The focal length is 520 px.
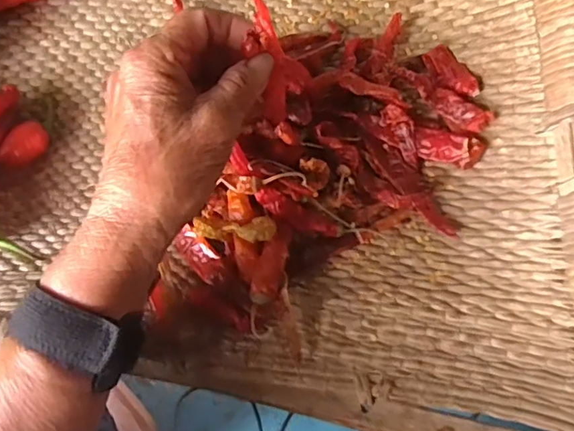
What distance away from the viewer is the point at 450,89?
0.381m

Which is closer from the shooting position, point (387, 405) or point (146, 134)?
point (146, 134)

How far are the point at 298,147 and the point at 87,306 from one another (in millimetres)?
193

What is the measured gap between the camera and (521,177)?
36.0 centimetres

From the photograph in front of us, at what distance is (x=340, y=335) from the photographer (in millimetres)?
337

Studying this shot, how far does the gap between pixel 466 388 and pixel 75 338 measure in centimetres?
23.0

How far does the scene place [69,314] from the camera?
0.208m

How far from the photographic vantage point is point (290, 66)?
1.114 ft

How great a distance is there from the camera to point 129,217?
21.9cm

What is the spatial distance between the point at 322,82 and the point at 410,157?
8.3 centimetres

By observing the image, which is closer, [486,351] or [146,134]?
[146,134]

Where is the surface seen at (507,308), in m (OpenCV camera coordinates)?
(0.139, 0.059, 0.342)

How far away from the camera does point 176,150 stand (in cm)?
22.4

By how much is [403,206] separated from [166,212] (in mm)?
186

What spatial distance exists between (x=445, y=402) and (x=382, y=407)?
0.124 ft

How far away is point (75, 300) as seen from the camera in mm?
211

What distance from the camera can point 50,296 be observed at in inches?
8.32

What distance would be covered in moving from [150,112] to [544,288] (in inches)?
10.41

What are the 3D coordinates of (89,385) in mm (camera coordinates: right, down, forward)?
(-83, 71, 220)

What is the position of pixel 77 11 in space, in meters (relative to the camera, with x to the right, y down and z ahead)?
(-0.171, -0.166, 0.411)

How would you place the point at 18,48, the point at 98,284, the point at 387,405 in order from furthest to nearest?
the point at 18,48, the point at 387,405, the point at 98,284

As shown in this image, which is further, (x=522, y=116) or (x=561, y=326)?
(x=522, y=116)

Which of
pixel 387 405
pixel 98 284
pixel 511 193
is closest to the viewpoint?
pixel 98 284
